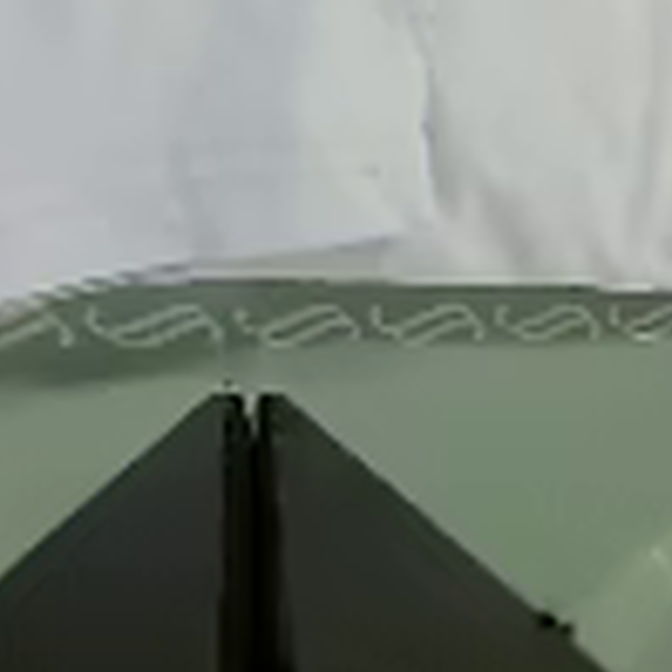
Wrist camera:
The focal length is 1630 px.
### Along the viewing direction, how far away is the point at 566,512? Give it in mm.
407 mm

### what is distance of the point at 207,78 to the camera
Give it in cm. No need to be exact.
34 cm

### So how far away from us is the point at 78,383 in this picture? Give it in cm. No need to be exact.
34 cm

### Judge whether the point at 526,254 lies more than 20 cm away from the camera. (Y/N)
Y

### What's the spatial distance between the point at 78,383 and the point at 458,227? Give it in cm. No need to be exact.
10 cm

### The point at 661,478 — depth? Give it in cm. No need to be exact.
42 cm

